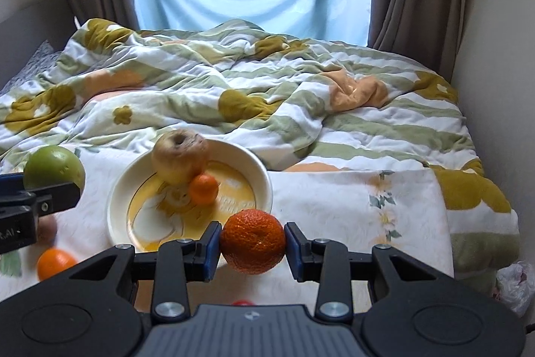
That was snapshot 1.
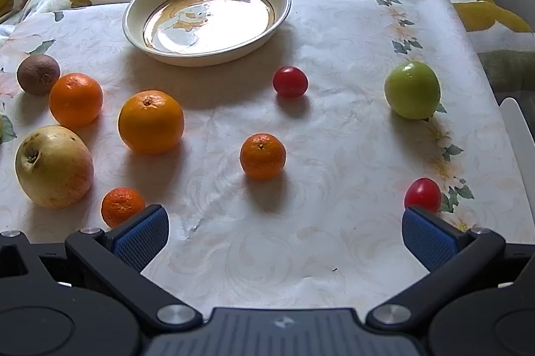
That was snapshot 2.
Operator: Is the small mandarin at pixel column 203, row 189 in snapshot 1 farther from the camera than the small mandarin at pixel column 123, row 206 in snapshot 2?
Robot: Yes
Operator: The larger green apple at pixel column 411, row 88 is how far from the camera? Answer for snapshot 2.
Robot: 30.8 centimeters
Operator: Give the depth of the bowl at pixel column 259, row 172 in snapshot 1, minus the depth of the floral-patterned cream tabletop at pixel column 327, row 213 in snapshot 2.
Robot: 5.3 centimeters
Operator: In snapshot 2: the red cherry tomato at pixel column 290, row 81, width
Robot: 3.4 centimeters
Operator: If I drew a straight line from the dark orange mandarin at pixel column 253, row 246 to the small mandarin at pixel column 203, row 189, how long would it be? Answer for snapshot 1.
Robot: 20.1 centimeters
